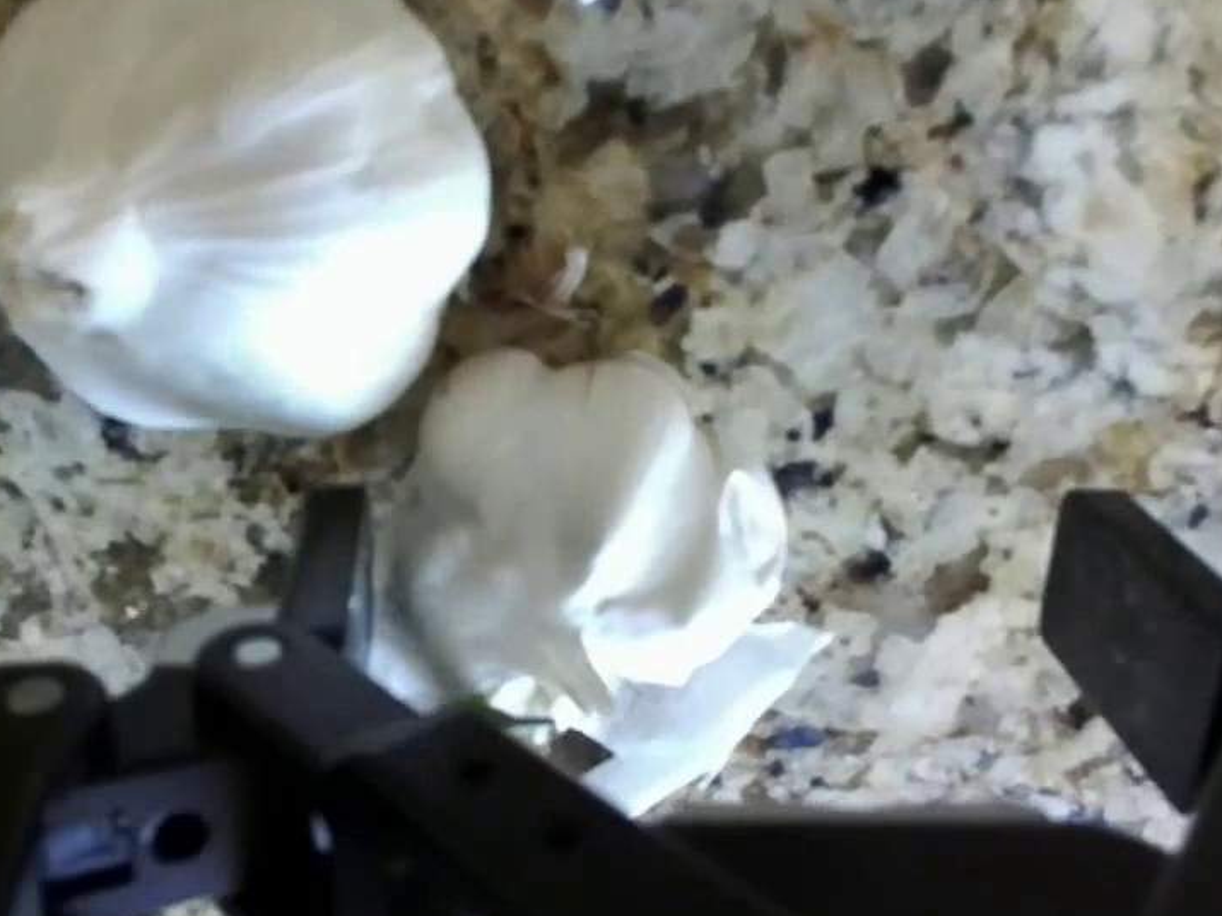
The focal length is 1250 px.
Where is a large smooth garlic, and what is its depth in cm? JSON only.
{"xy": [226, 159], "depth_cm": 12.6}
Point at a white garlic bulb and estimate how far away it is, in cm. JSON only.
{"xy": [583, 547], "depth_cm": 14.5}
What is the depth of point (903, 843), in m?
0.094
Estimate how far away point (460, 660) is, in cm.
15.0
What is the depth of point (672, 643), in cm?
14.8
